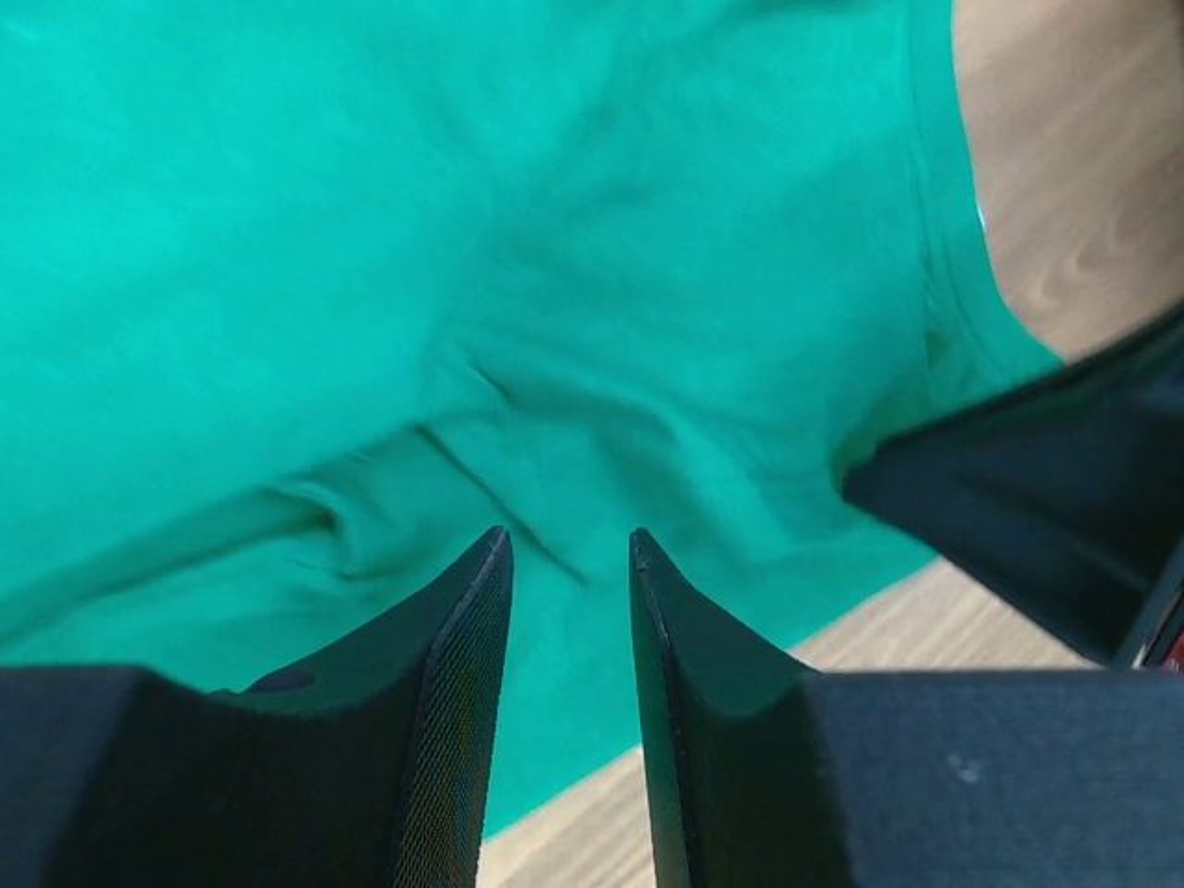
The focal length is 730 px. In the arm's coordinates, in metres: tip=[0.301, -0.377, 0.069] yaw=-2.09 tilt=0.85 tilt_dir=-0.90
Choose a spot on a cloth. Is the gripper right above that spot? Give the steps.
Cloth: pixel (372, 282)
Spot straight below the gripper: (505, 507)
Gap right in the picture ≈ -0.031 m
Gap up in the picture ≈ 0.057 m
Picture right, in the arm's axes = (cos(yaw), sin(yaw)) = (cos(-2.09), sin(-2.09)) = (-0.496, -0.868)
Picture up, in the arm's axes = (-sin(yaw), cos(yaw)) = (0.868, -0.496)
Move = gap right × picture right + gap up × picture up = -0.031 × (-0.496, -0.868) + 0.057 × (0.868, -0.496) = (0.065, -0.001) m
Target = tip + move = (0.301, -0.377) + (0.065, -0.001) = (0.366, -0.378) m
Length of the move = √(0.065² + (-0.001)²) = 0.065 m
Lined up (within 0.02 m)? 0.065 ≥ 0.02, so no
